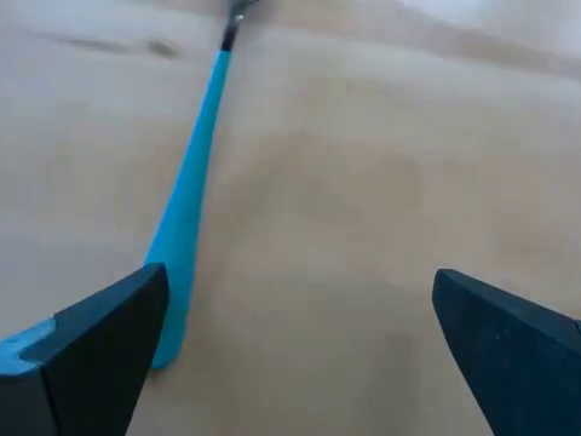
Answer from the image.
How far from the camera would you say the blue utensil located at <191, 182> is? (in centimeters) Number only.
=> 11.6
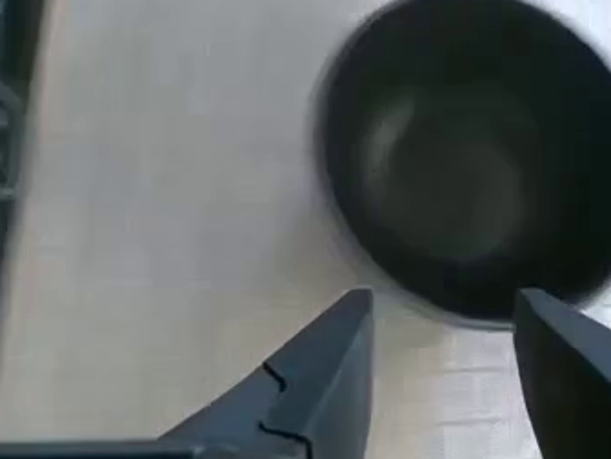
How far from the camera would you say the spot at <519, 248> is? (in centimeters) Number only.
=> 27.0
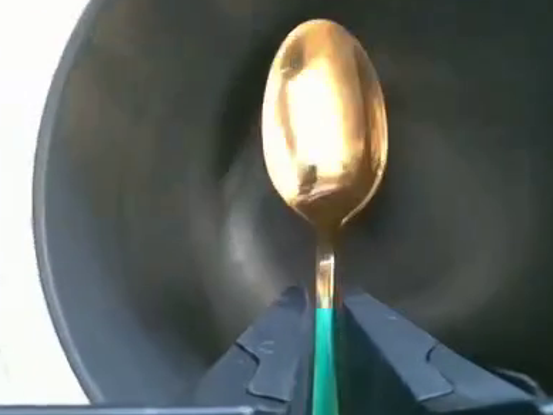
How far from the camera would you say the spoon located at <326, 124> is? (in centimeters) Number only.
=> 11.7
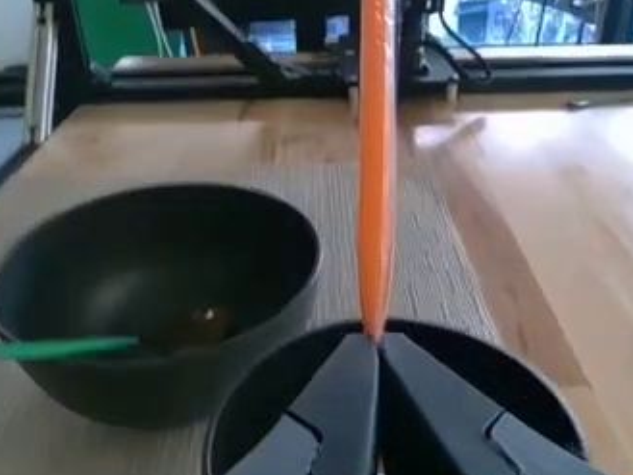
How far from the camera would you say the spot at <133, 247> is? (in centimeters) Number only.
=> 34.5
